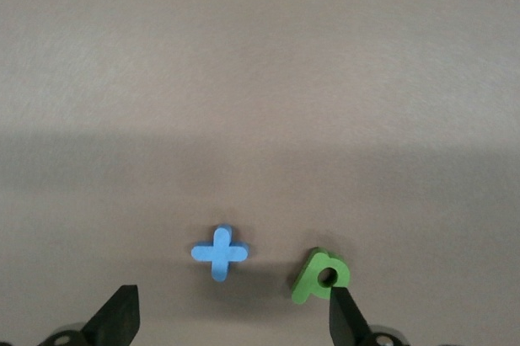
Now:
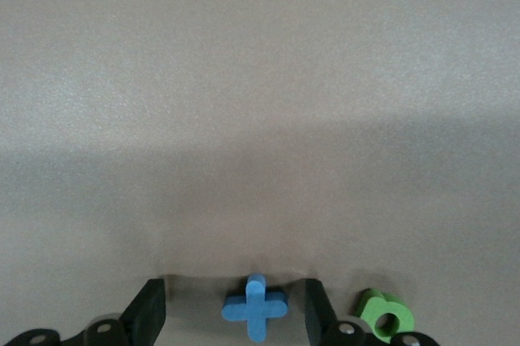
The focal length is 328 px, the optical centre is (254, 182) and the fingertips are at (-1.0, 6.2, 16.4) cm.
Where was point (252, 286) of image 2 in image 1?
[219, 232]
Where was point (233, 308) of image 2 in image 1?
[201, 249]
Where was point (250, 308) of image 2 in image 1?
[215, 251]
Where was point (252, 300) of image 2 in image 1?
[218, 244]
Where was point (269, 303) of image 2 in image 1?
[232, 248]
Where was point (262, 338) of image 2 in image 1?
[223, 277]
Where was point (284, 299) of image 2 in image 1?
[245, 246]
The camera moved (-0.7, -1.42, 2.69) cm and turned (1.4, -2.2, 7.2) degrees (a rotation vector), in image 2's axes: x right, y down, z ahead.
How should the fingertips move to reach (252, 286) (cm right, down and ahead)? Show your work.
Match in image 1: (219, 232)
Lens distortion: small
Corrected for the turn = (219, 232) rotated by (-1.4, 2.2, -7.2) degrees = (239, 243)
Disparity in y = 243 - 286 = -43 px
Pixels from centre = 243 - 182 = 61 px
Depth = (focal length * move down - pixels from centre * move ahead) / disparity = (328 * (-1.42) - 61 * 2.69) / (-43) = (-465.76 - 164.09) / (-43) = -629.85 / (-43) = 14.6 cm
Right of the camera = (x - centre x) * depth / focal length = (252 - 254) * 14.6 / 328 = -0.1 cm
Down from the camera = (y - centre y) * depth / focal length = (286 - 182) * 14.6 / 328 = 4.6 cm
Offset = (right, down, depth) - fingertips = (-0.1, 4.6, 14.6) - (-1.0, 6.2, 16.4) = (0.9, -1.6, -1.8) cm
Would closing now pinch that exact spot? maybe
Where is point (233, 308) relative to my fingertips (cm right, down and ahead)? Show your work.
Match in image 1: (201, 249)
Lens distortion: small
Corrected for the turn = (201, 249) rotated by (-1.4, 2.2, -7.2) degrees = (223, 262)
Disparity in y = 262 - 308 = -46 px
Pixels from centre = 262 - 182 = 80 px
Depth = (focal length * move down - pixels from centre * move ahead) / disparity = (328 * (-1.42) - 80 * 2.69) / (-46) = (-465.76 - 215.2) / (-46) = -680.96 / (-46) = 14.8 cm
Right of the camera = (x - centre x) * depth / focal length = (233 - 254) * 14.8 / 328 = -0.9 cm
Down from the camera = (y - centre y) * depth / focal length = (308 - 182) * 14.8 / 328 = 5.7 cm
Offset = (right, down, depth) - fingertips = (-0.9, 5.7, 14.8) - (-1.0, 6.2, 16.4) = (0.1, -0.5, -1.6) cm
Would closing now pinch that exact spot? yes
